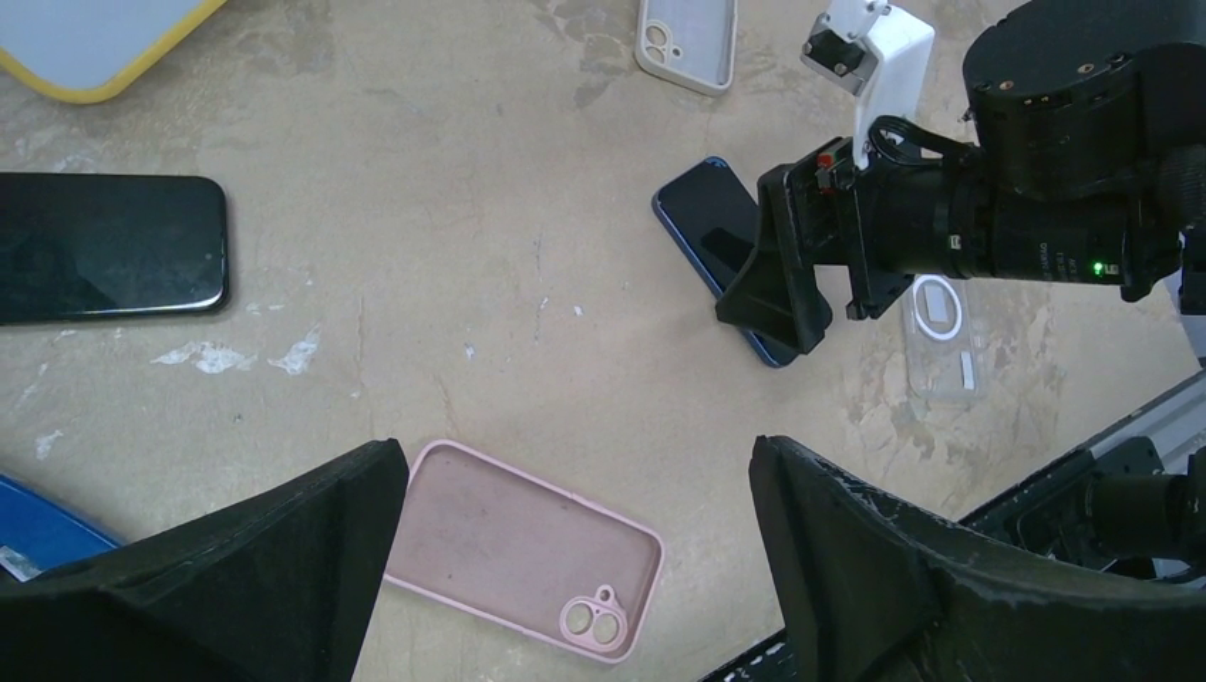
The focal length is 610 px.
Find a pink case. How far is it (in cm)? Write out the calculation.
Position in the image: (512, 550)
Edges: (498, 622), (551, 484)
Size in the image = sqrt((551 - 498)**2 + (622 - 484)**2) = 148 px
True size ~ 7.7 cm
Depth = focal length * true size / size in the image = 610 * 7.7 / 148 = 31.7 cm
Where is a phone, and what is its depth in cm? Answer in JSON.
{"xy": [111, 237], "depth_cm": 28.6}
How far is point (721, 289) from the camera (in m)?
0.41
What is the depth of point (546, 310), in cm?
36.7
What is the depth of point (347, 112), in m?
0.35
